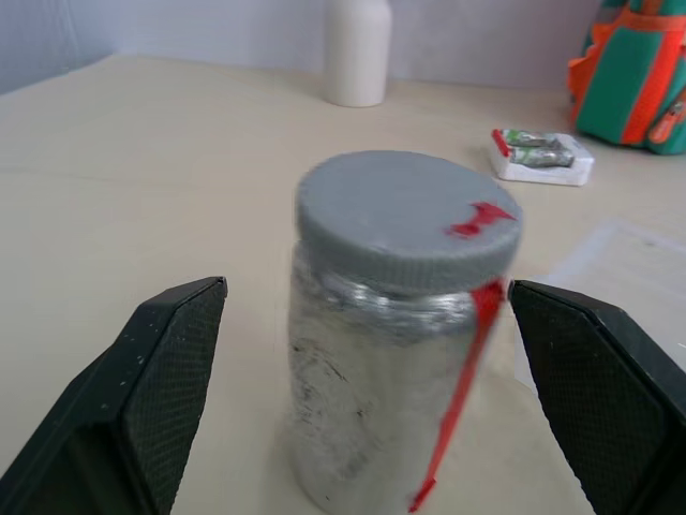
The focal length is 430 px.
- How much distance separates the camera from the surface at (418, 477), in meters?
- 0.114m
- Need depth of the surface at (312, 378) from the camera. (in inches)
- 3.8in
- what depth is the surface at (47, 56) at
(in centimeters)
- 71.9cm
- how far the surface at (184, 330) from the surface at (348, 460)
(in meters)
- 0.058m
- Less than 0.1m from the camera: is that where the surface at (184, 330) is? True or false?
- True
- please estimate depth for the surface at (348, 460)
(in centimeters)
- 10.6cm
